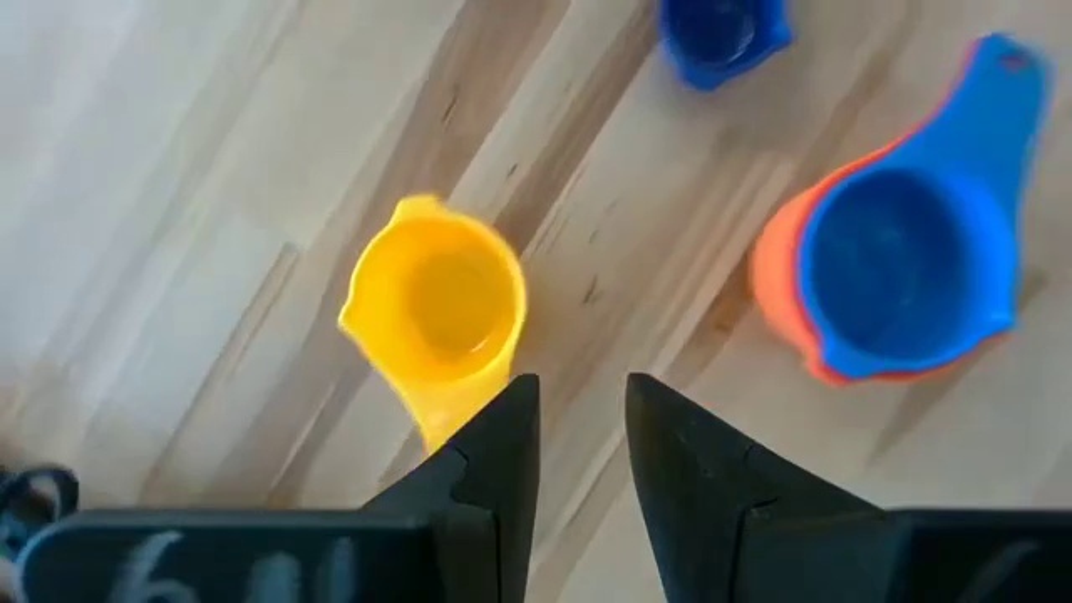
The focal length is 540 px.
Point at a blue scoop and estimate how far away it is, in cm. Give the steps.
Pixel: (724, 34)
Opposite edges: (665, 46), (784, 46)
Size in the image = 784 - 665 = 119 px
Physical size ~ 5.1 cm
Distance = focal length * physical size / size in the image = 540 * 5.1 / 119 = 23.1 cm
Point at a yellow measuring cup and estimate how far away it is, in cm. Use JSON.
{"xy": [432, 310], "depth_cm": 25.8}
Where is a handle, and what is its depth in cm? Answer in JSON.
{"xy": [974, 143], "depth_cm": 19.6}
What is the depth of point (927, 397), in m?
0.255
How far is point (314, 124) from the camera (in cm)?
26.2
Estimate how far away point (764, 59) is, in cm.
23.5
